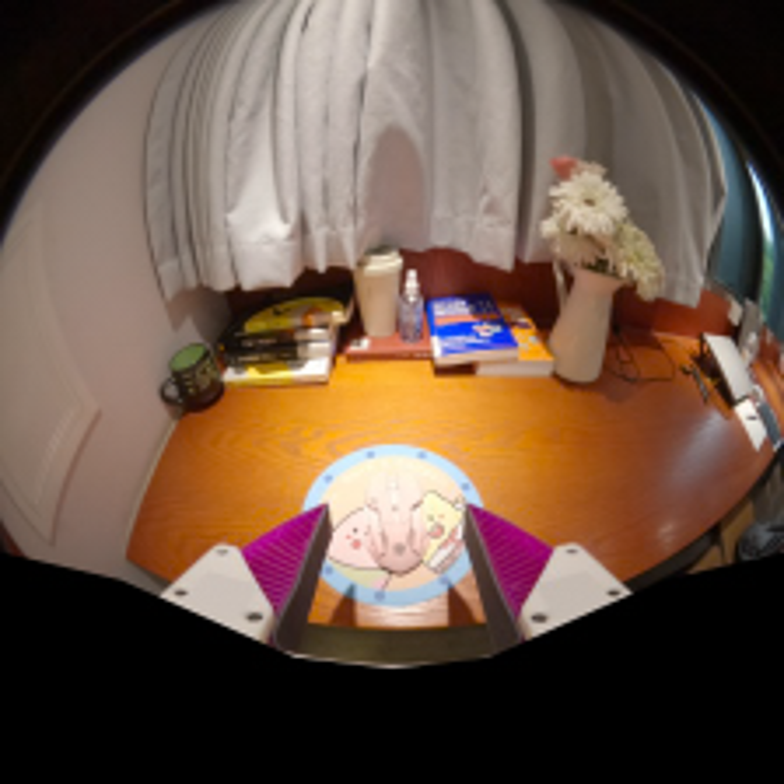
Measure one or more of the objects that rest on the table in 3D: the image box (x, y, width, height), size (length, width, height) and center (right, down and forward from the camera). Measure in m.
round cartoon placemat: [304, 444, 179, 162]; [0.210, 0.206, 0.046]; [-0.007, 0.133, 0.327] m

